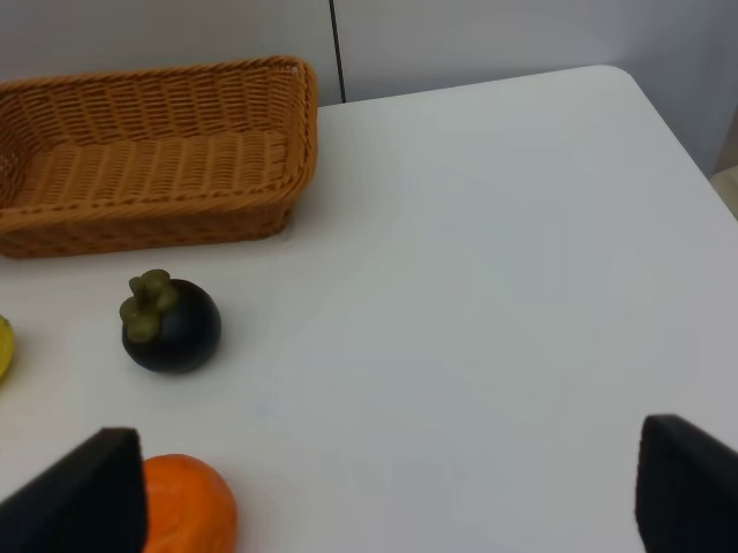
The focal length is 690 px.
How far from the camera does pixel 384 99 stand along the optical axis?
69.6cm

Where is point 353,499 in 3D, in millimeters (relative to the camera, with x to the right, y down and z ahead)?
(-8, 127, 404)

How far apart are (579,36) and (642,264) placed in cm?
29.8

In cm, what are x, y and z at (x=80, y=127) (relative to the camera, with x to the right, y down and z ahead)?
(-26.7, -14.3, 65.3)

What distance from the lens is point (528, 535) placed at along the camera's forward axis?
0.382 meters

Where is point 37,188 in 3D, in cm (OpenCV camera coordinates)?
(-29.4, -8.3, 62.7)

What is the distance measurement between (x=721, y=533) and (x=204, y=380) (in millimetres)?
413

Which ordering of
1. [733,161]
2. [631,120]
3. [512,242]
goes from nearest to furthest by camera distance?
[512,242] < [631,120] < [733,161]

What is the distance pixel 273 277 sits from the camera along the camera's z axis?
53.6 centimetres

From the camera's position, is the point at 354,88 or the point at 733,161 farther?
the point at 733,161

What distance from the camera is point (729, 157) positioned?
2.913ft

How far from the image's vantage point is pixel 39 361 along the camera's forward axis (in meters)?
0.498

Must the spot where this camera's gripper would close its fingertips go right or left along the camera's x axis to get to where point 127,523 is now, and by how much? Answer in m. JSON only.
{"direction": "left", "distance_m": 0.043}

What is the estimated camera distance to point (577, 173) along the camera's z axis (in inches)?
23.25

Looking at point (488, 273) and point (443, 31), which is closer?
point (488, 273)

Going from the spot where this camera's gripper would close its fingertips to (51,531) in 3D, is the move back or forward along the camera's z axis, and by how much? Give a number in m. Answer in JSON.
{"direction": "back", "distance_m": 0.031}

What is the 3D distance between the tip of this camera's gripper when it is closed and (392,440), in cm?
31.7

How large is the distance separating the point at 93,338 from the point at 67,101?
252 millimetres

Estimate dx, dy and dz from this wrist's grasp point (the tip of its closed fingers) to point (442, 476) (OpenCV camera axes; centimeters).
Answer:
(4.0, 8.4, 29.0)

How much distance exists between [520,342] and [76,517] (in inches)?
15.86

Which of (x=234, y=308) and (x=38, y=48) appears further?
(x=38, y=48)

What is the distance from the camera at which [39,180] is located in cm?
63.5

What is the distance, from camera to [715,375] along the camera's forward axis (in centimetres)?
44.2

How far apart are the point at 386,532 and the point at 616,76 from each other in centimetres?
51.0

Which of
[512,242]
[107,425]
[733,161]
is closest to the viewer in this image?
[107,425]

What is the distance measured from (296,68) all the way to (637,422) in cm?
40.8

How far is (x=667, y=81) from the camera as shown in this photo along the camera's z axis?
0.743 meters
